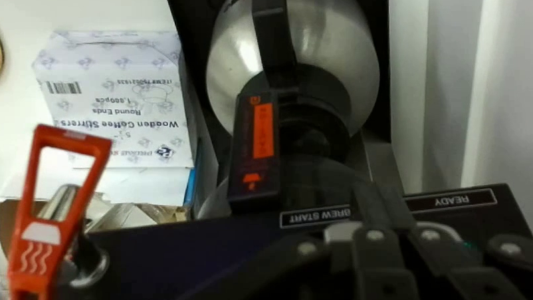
What length does the red tap handle at pixel (42, 235) have, in centimeters? Roughly is fine. -> 6 centimetres
